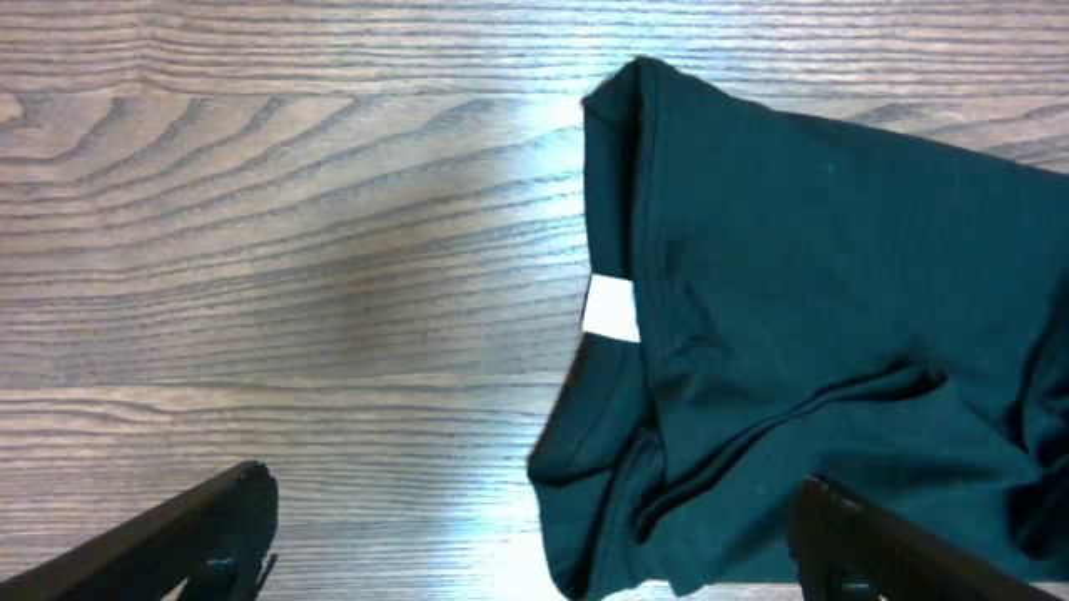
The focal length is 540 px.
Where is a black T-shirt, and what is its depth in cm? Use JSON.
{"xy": [841, 251], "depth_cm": 24.4}
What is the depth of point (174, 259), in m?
0.231
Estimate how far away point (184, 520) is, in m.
0.072
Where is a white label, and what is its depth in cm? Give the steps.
Pixel: (610, 319)
Endpoints: (609, 336), (620, 279)
Span in pixels = √((620 - 609)² + (336 - 279)²) = 58 px
Physical span ≈ 2.6 cm
Depth = focal length × physical span / span in pixels = 540 × 2.6 / 58 = 24.2 cm
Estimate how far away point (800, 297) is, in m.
0.244
